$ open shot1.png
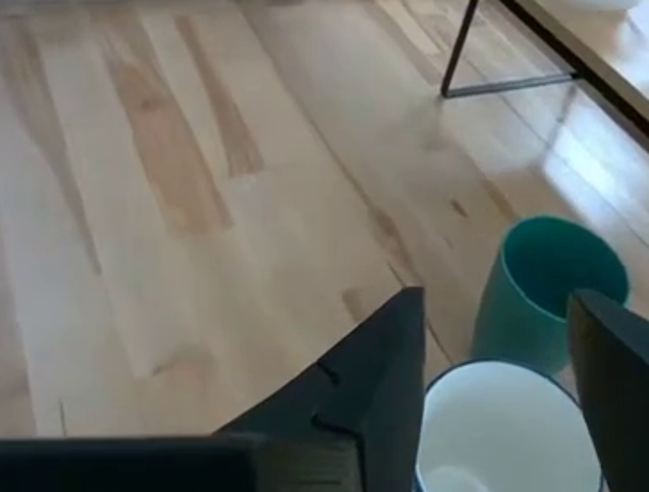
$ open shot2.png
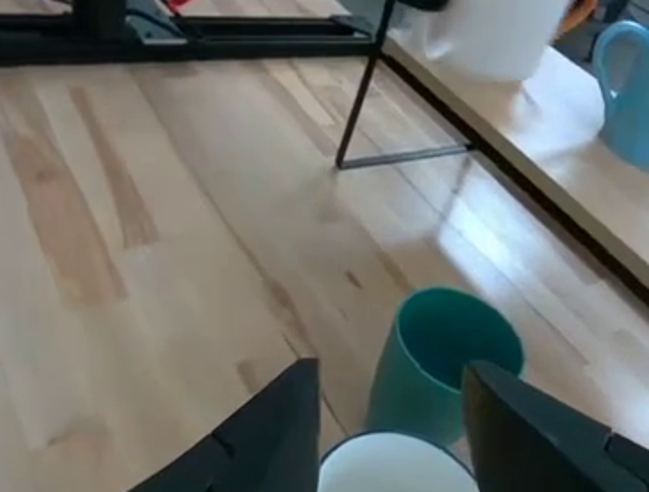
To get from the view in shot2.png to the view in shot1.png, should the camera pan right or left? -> left
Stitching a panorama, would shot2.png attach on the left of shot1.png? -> no
